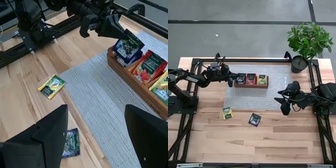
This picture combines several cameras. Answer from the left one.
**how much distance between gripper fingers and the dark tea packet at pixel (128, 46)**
Something like 346 mm.

